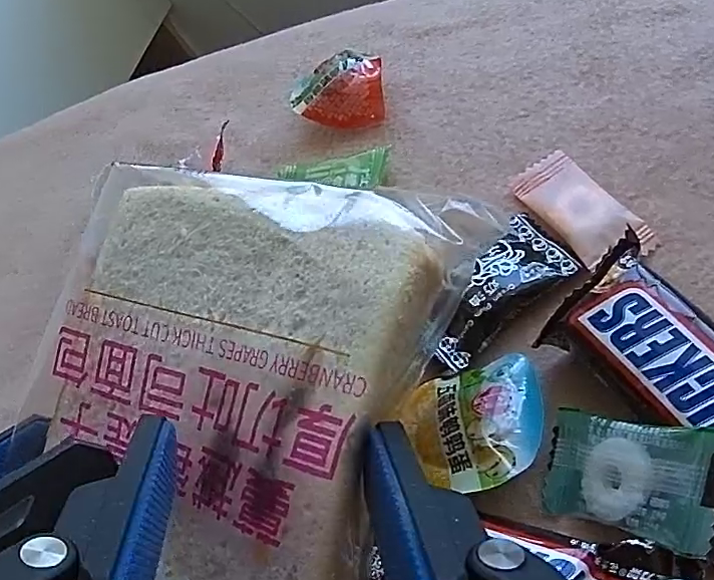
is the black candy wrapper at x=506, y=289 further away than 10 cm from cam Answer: Yes.
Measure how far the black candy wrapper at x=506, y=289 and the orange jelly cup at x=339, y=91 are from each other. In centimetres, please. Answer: 11.0 cm.
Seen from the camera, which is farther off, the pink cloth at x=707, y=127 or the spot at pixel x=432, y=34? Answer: The spot at pixel x=432, y=34.
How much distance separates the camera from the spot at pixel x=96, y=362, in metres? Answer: 0.129 m.
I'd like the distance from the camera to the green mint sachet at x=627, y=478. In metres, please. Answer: 0.119 m.
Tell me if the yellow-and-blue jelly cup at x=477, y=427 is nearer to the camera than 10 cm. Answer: No.
